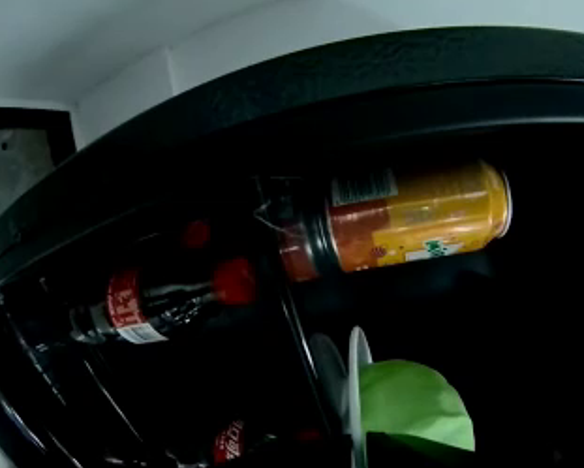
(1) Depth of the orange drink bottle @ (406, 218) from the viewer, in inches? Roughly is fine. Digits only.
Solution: 6
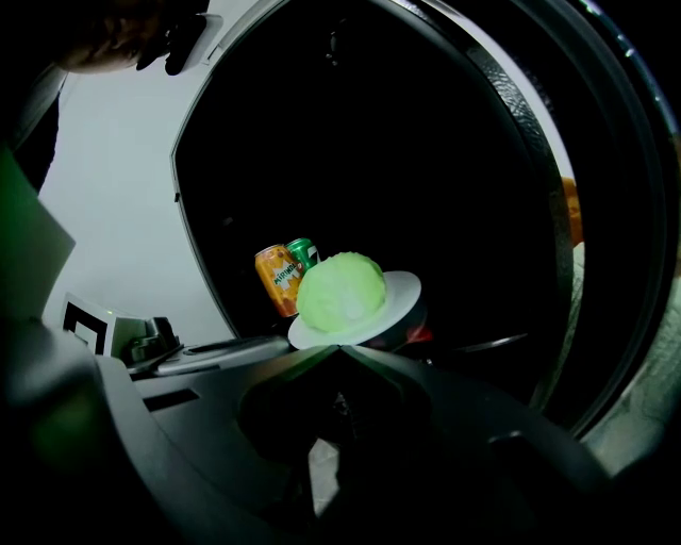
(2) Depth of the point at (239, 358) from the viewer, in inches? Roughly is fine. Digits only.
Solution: 5
